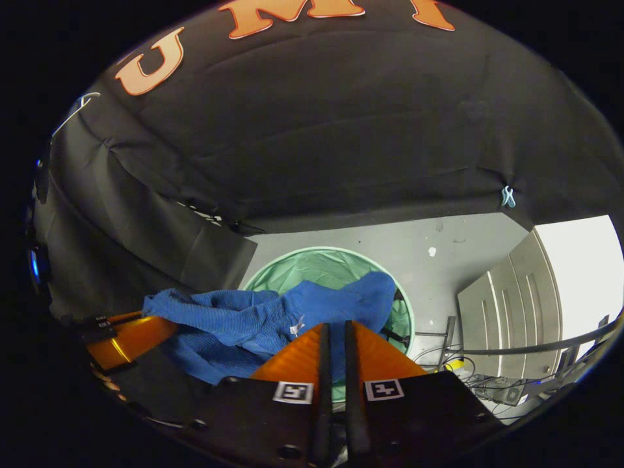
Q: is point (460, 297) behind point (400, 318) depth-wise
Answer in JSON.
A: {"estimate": true}
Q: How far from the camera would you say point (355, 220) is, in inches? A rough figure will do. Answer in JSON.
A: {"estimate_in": 43}
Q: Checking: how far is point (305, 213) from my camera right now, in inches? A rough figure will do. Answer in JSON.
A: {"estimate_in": 40}
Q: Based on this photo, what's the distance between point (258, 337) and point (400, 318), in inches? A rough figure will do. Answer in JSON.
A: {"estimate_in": 15}
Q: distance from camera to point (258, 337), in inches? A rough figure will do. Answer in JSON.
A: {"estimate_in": 6}
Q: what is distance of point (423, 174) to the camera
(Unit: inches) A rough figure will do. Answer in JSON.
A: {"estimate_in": 31}
